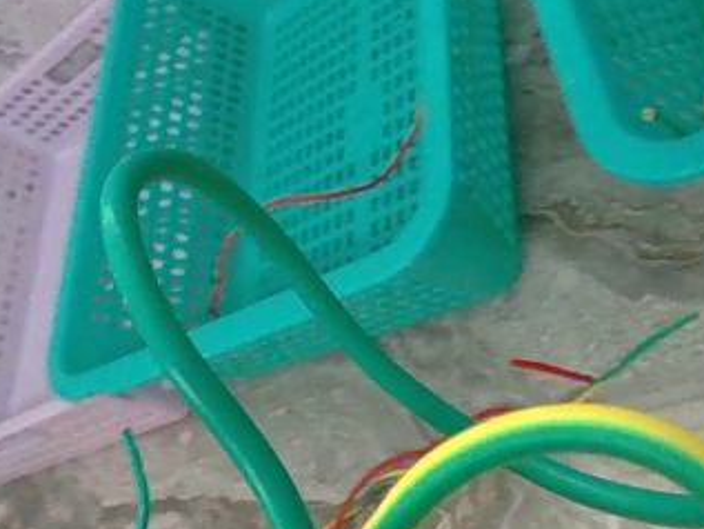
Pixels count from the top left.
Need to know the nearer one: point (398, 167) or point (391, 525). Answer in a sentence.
I'd say point (391, 525).
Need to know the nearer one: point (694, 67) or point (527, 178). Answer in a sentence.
I'd say point (694, 67).
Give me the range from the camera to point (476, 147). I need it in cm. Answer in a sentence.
I'd estimate 36.6cm.
